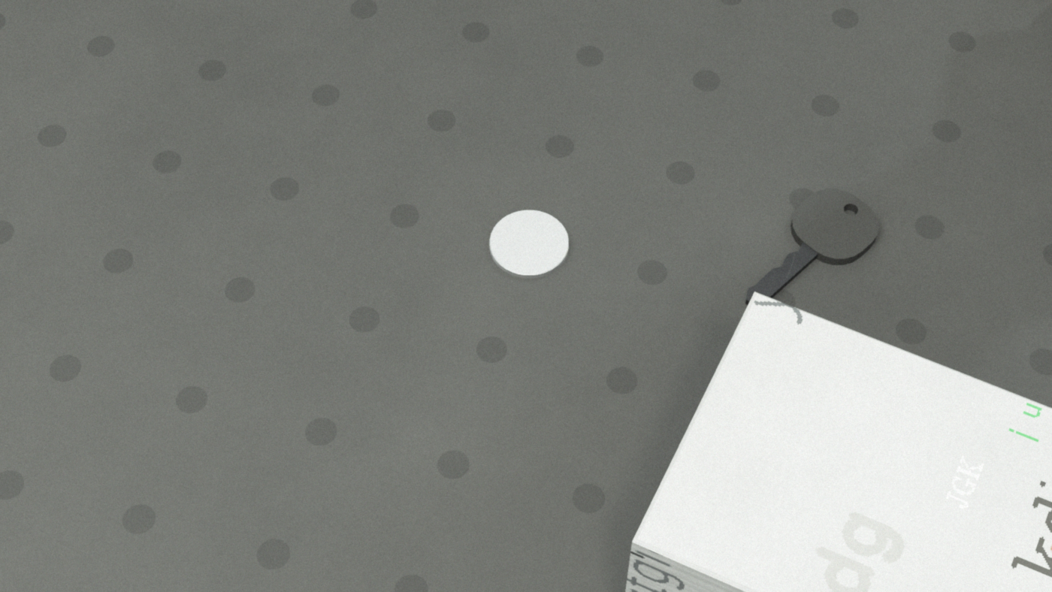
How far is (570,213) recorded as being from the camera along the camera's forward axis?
1.542 feet

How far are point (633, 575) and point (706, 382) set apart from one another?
0.097m

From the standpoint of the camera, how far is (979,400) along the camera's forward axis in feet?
1.178

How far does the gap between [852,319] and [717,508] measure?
0.402ft

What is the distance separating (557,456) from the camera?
0.428m

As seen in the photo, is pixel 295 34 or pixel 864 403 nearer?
pixel 864 403

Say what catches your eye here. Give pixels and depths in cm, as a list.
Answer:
- key [823, 237]: 46.2 cm

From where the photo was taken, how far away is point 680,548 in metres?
0.340

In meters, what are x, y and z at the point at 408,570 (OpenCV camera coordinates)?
(-0.029, 0.067, 0.411)

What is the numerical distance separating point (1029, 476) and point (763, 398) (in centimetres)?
5.7

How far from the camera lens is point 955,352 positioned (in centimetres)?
44.6

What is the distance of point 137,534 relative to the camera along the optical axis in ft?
1.365

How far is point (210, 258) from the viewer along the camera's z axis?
18.16 inches

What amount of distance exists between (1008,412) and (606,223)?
14.4 centimetres

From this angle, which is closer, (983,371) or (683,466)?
(683,466)

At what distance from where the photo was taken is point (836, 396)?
359 millimetres

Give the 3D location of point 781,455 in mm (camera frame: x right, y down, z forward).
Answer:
(53, 33, 352)

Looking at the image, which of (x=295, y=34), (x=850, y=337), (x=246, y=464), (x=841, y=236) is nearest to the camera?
(x=850, y=337)
